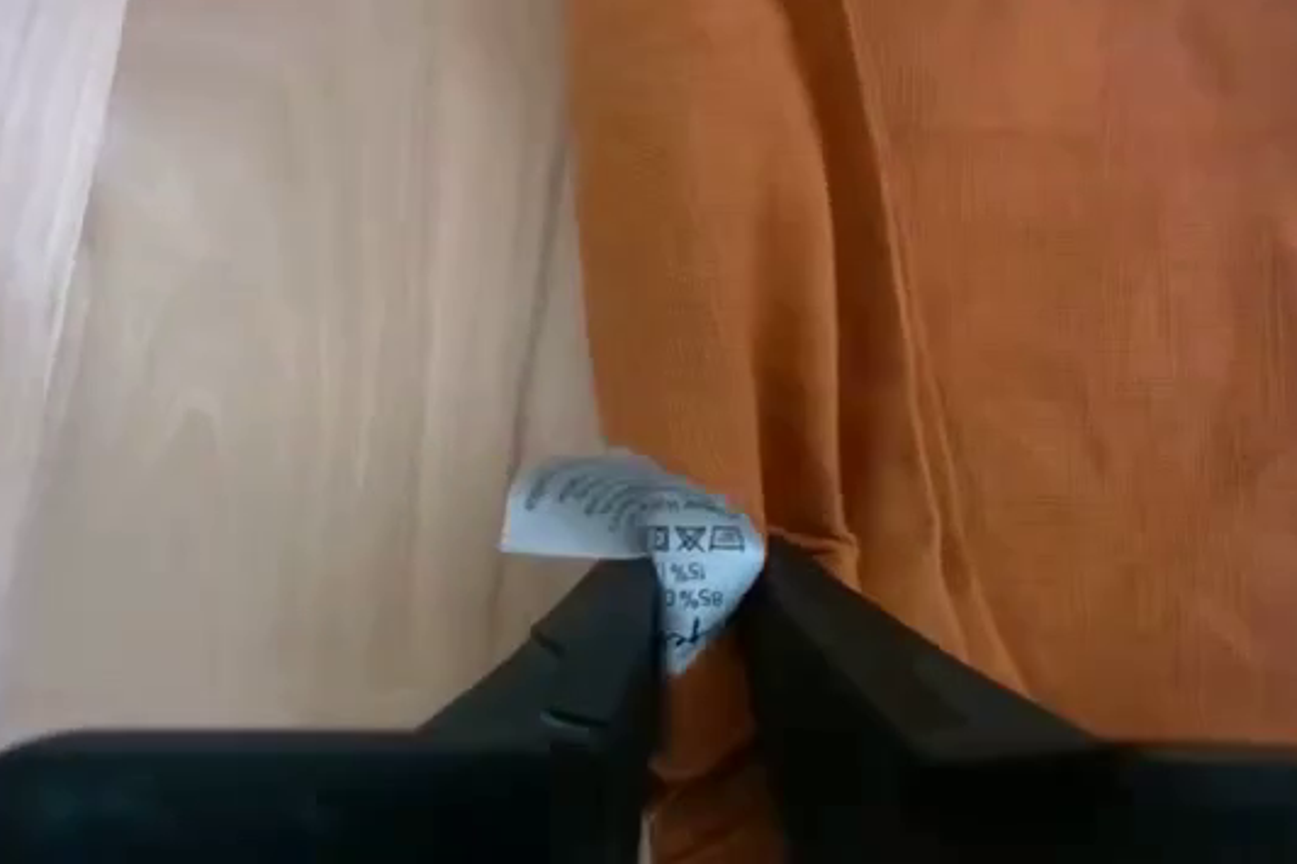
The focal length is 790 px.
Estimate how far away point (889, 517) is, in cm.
10.0
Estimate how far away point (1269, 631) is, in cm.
10.1
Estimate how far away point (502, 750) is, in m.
0.035
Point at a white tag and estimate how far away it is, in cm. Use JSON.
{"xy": [687, 607], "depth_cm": 8.9}
